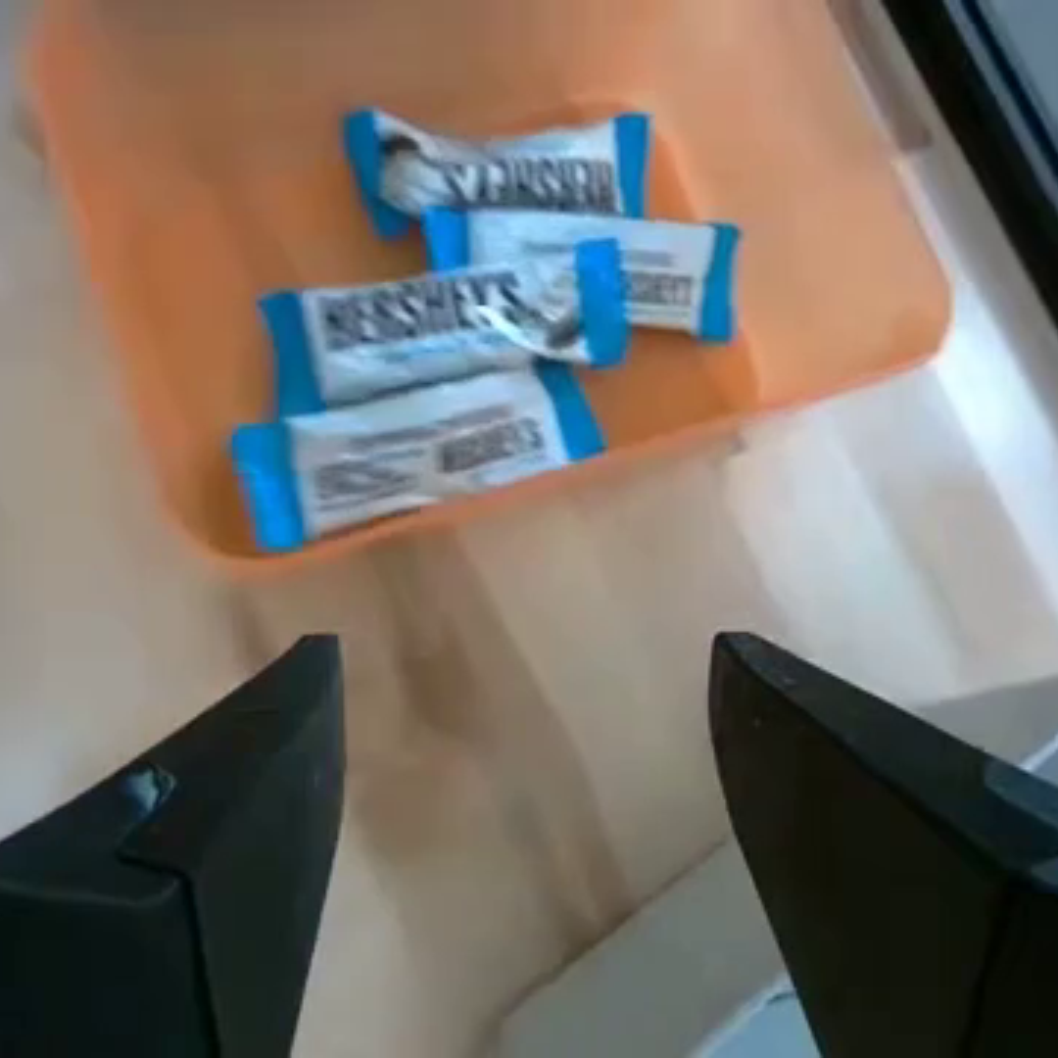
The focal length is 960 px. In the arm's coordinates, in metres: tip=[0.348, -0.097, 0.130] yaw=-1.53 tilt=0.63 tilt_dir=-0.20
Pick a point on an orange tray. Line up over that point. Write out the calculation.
Orange tray: pixel (195, 92)
Where the gripper would land: (411, 730)
Gap right in the image ≈ -0.059 m
Gap up in the image ≈ 0.146 m
Image right, in the arm's axes = (cos(yaw), sin(yaw)) = (cos(-1.53), sin(-1.53)) = (0.041, -0.999)
Image up, in the arm's axes = (-sin(yaw), cos(yaw)) = (0.999, 0.041)
Move = gap right × image right + gap up × image up = -0.059 × (0.041, -0.999) + 0.146 × (0.999, 0.041) = (0.143, 0.065) m
Goal = tip + move = (0.348, -0.097) + (0.143, 0.065) = (0.491, -0.032) m
Length of the move = √(0.143² + 0.065²) = 0.157 m
Already lined up (within 0.02 m)? 0.157 ≥ 0.02, so no
